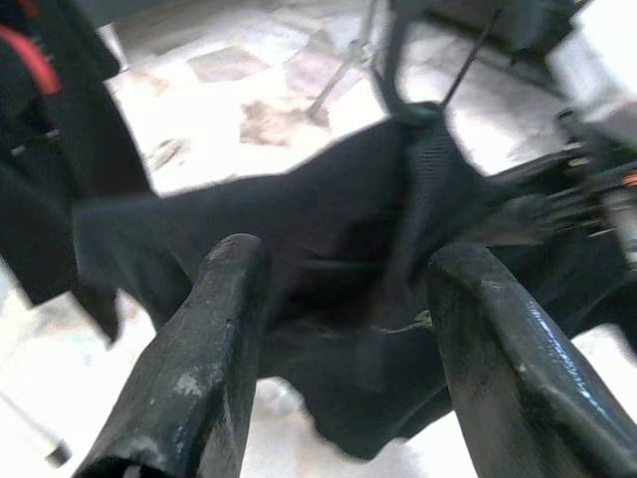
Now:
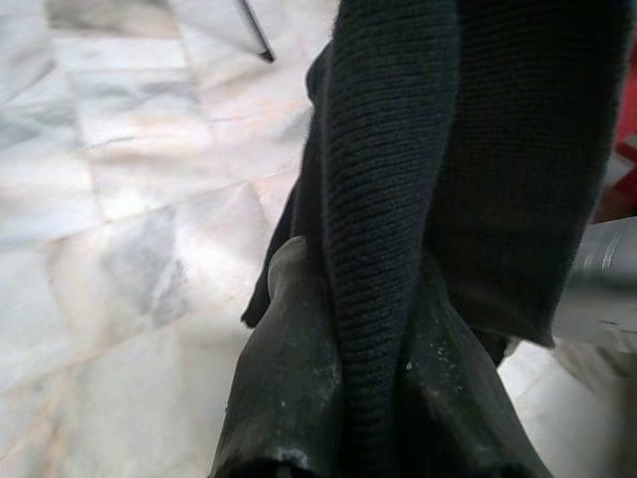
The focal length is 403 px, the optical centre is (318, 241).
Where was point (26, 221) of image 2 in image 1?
hidden
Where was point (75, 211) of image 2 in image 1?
hidden
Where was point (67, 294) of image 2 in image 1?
hidden
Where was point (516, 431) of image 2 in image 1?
on the gripper
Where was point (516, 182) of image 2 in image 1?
moved
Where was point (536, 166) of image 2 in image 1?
moved
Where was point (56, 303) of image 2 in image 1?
hidden
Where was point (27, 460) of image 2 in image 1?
out of view
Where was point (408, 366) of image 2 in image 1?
on the gripper
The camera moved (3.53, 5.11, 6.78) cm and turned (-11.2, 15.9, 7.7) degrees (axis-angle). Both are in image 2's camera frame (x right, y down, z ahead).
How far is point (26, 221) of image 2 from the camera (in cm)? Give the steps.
Same point in image 1: hidden, so can't triangulate
Depth ≈ 78.1 cm
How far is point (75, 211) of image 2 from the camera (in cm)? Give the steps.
Same point in image 1: hidden, so can't triangulate
Depth ≈ 80.3 cm
